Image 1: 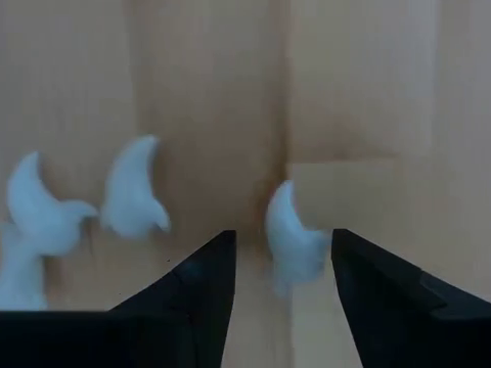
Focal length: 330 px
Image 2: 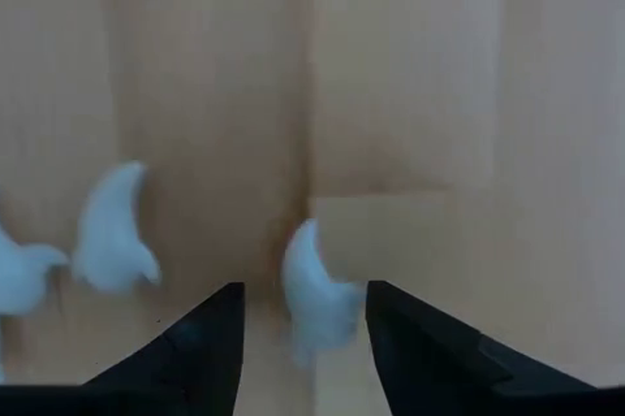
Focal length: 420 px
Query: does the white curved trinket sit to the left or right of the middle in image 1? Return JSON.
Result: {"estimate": "left"}
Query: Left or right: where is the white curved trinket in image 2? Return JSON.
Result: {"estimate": "left"}
